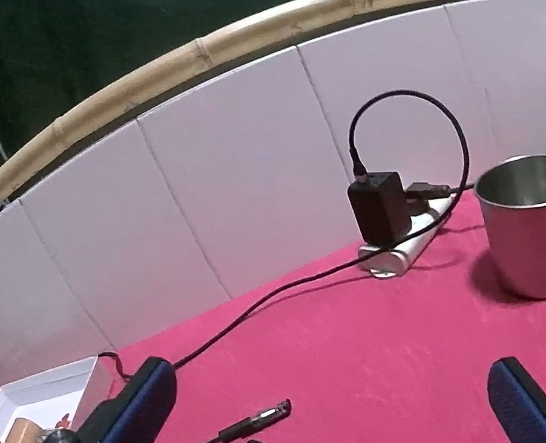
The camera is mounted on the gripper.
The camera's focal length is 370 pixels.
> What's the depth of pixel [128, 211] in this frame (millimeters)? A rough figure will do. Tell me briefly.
About 424mm.
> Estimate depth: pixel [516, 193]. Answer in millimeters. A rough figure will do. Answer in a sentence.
It's about 269mm away.
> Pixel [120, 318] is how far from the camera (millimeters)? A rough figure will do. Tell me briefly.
About 466mm from the camera.
